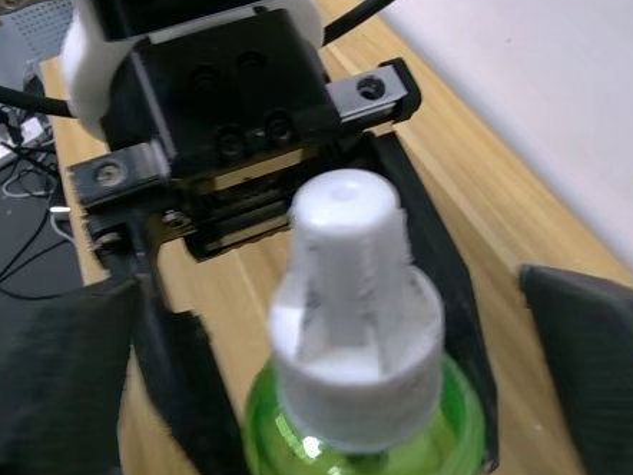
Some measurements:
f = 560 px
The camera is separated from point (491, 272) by 0.325 metres.
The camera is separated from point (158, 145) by 0.111 metres.
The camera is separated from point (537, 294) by 0.098 metres.
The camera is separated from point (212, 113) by 0.109 metres.
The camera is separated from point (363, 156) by 0.141 metres.
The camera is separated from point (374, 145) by 0.138 metres.
